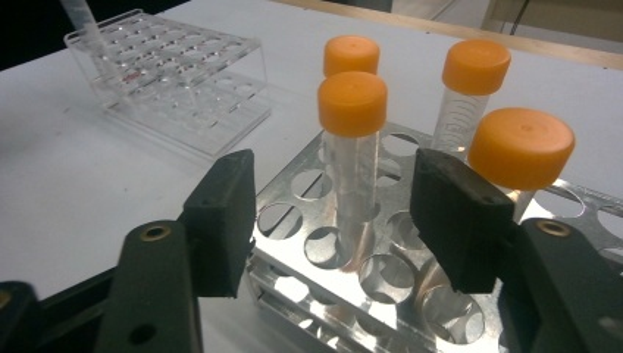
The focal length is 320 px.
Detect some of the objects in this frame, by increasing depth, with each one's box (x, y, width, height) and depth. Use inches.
1. orange capped test tube: [469, 107, 106, 115], 2.8 in
2. orange capped test tube: [317, 71, 71, 188], 3.5 in
3. metal test tube rack: [248, 122, 375, 230], 4.2 in
4. orange capped test tube: [431, 40, 80, 120], 4.2 in
5. clear plastic tube: [323, 131, 56, 138], 4.2 in
6. orange capped test tube: [323, 35, 58, 41], 4.5 in
7. clear plastic tube: [431, 88, 58, 72], 4.8 in
8. clear plastic tube: [62, 0, 56, 78], 9.9 in

